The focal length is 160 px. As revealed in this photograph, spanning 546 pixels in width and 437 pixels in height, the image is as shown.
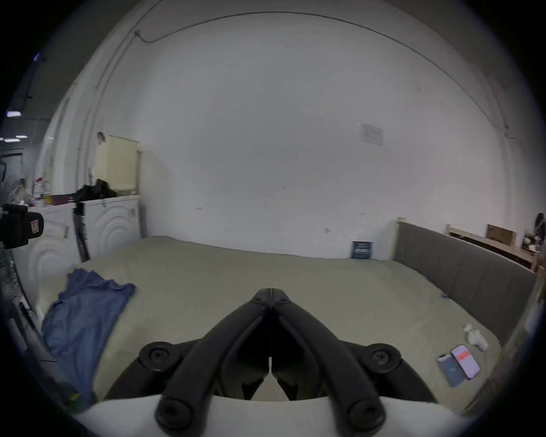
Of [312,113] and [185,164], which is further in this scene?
[185,164]

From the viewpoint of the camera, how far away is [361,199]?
3.549 feet

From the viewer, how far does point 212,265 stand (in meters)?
0.845

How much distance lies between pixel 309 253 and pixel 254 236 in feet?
1.404

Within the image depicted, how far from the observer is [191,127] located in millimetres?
1084

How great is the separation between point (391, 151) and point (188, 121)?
1679 millimetres

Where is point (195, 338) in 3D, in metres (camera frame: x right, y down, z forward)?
(-0.224, 0.346, 0.348)

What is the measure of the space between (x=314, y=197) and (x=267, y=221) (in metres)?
0.379

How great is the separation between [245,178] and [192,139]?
57.4 centimetres

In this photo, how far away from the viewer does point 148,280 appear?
1.836 feet

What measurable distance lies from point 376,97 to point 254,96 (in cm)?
103.2

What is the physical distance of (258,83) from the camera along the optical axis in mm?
989

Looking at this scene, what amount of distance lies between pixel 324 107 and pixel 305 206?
778mm

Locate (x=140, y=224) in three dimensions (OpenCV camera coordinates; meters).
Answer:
(-1.181, 0.051, 1.129)

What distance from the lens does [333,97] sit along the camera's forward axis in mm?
971

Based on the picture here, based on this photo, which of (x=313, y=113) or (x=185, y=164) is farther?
(x=185, y=164)

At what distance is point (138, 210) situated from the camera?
107.7 centimetres

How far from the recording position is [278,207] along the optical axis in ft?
3.724

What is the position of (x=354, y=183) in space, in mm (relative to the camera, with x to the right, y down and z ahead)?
(592, -257, 1069)

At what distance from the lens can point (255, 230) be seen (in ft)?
3.840
